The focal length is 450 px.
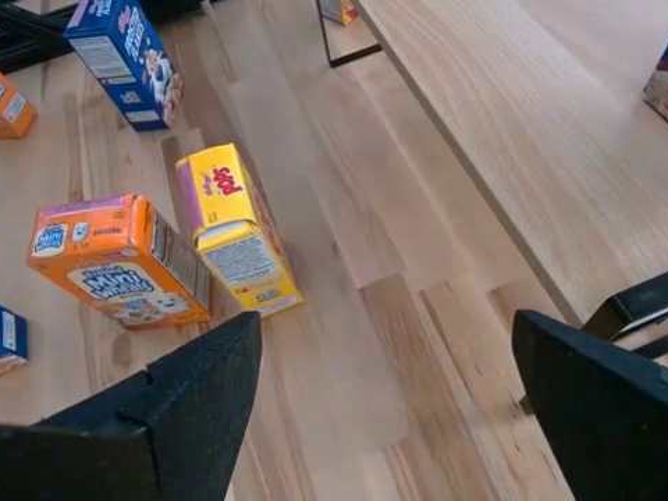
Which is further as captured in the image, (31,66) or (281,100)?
(31,66)

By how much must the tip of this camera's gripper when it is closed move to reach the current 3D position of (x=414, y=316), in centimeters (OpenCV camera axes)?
(4.8, 3.3, 24.2)

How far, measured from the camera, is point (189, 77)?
539 mm

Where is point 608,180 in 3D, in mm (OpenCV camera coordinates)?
(134, -34, 214)

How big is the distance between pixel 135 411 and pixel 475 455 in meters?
0.29

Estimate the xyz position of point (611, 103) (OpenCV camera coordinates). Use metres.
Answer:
(0.150, -0.079, 0.236)

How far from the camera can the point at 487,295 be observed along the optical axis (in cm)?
34.9

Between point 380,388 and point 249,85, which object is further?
point 249,85

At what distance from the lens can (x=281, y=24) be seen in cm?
56.2

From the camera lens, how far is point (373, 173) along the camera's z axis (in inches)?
16.78

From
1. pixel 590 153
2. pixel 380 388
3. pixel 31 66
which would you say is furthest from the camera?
pixel 31 66

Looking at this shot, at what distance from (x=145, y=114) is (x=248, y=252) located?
0.931 feet

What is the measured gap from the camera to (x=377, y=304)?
360mm

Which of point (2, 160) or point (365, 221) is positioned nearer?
point (365, 221)

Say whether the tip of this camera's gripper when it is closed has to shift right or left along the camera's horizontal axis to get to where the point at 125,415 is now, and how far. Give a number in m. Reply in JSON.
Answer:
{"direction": "left", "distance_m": 0.042}

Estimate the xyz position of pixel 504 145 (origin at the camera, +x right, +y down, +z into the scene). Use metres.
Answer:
(0.090, -0.055, 0.234)

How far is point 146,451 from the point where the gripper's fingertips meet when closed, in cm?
6.3

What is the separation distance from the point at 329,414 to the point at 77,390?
8.09 inches

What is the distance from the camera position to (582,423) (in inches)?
3.04

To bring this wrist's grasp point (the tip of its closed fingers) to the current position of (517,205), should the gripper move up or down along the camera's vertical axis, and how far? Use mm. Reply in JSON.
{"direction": "up", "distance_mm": 40}

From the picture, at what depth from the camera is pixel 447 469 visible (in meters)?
0.29

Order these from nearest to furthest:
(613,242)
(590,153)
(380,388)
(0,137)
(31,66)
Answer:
(613,242), (590,153), (380,388), (0,137), (31,66)

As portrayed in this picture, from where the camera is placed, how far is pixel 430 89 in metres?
0.26

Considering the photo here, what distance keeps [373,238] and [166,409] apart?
33.3 cm

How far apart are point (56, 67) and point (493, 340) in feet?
2.04

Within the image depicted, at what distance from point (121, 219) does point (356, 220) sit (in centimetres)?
19.3

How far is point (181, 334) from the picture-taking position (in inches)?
14.76
